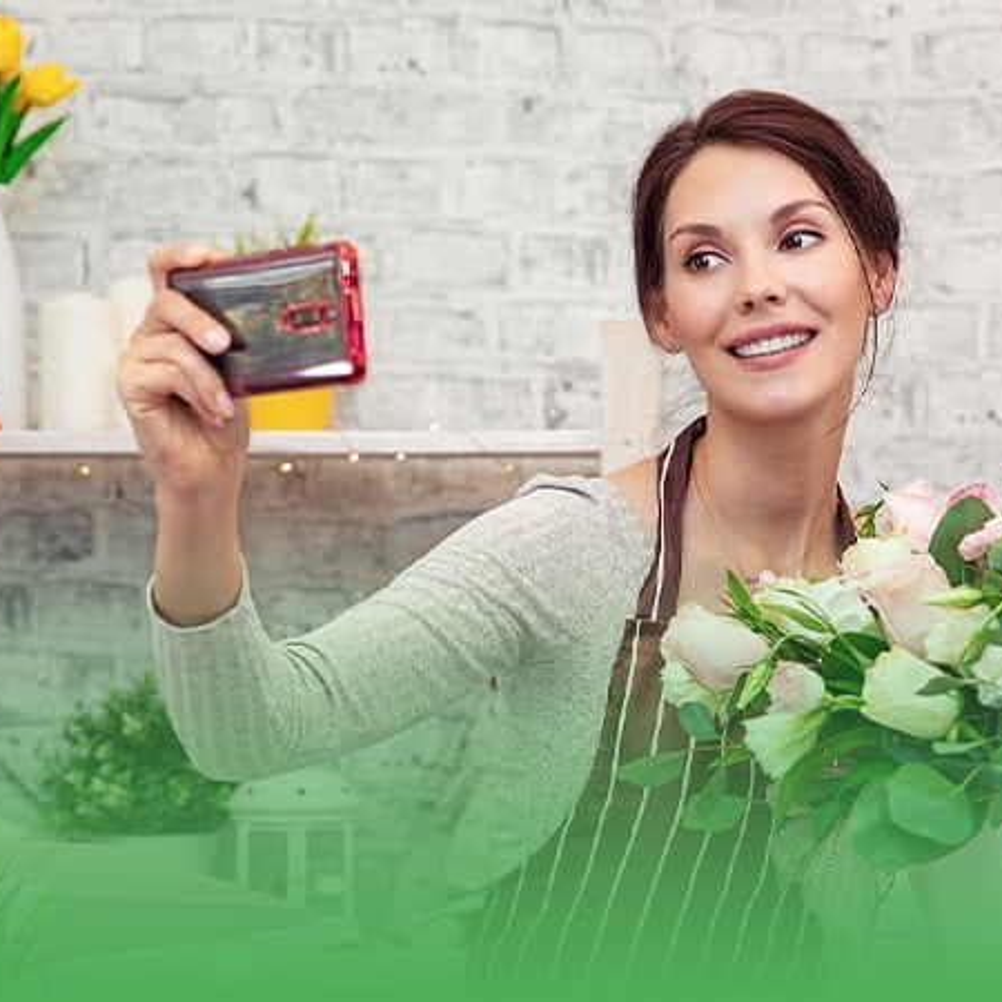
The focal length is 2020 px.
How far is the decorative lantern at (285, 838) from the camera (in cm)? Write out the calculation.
Edge pixels: (302, 770), (302, 908)
True size: about 19.1 cm
Size in pixels = 908 - 770 = 138 px
Distance from the camera = focal length * true size / size in pixels = 2020 * 19.1 / 138 = 279.6 cm
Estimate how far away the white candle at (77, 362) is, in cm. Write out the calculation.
Edge pixels: (78, 292), (77, 432)
True size: about 19.6 cm
Size in pixels = sqrt((78 - 77)^2 + (432 - 292)^2) = 140 px
Distance from the camera = focal length * true size / size in pixels = 2020 * 19.6 / 140 = 282.8 cm
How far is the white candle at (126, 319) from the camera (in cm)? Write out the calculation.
Edge pixels: (128, 274), (128, 431)
True size: about 22.2 cm
Size in pixels = 431 - 274 = 157 px
Distance from the camera = focal length * true size / size in pixels = 2020 * 22.2 / 157 = 285.6 cm
